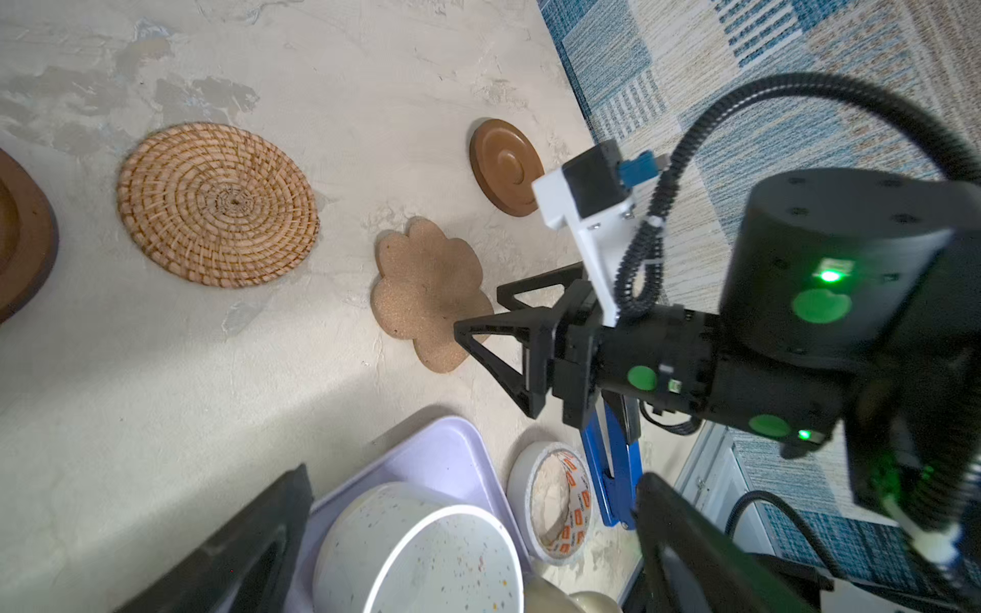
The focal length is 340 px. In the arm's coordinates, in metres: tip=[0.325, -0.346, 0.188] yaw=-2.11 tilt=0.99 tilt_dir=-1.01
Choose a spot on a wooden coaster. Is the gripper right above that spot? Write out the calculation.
Wooden coaster: at (427, 292)
Where the gripper would land: (320, 464)
Gap right in the image ~ 0.069 m
Gap up in the image ~ 0.126 m
Image right, in the arm's axes = (cos(yaw), sin(yaw)) = (cos(-2.11), sin(-2.11)) = (-0.513, -0.858)
Image up, in the arm's axes = (-sin(yaw), cos(yaw)) = (0.858, -0.513)
Move = gap right * image right + gap up * image up = 0.069 * (-0.513, -0.858) + 0.126 * (0.858, -0.513) = (0.073, -0.124) m
New position = tip + move = (0.325, -0.346) + (0.073, -0.124) = (0.398, -0.470) m
Distance to move = sqrt(0.073**2 + (-0.124)**2) = 0.144 m
Lined up (within 0.02 m)? 0.144 >= 0.02, so no
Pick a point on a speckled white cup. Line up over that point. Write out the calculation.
Speckled white cup: at (420, 552)
Where the gripper would land: (320, 464)
Gap right in the image ~ 0.072 m
Gap up in the image ~ -0.055 m
Image right, in the arm's axes = (cos(yaw), sin(yaw)) = (cos(-2.11), sin(-2.11)) = (-0.513, -0.858)
Image up, in the arm's axes = (-sin(yaw), cos(yaw)) = (0.858, -0.513)
Move = gap right * image right + gap up * image up = 0.072 * (-0.513, -0.858) + (-0.055) * (0.858, -0.513) = (-0.084, -0.034) m
New position = tip + move = (0.325, -0.346) + (-0.084, -0.034) = (0.241, -0.380) m
Distance to move = sqrt((-0.084)**2 + (-0.034)**2) = 0.091 m
Lined up to begin with (within 0.02 m)? 0.091 >= 0.02, so no
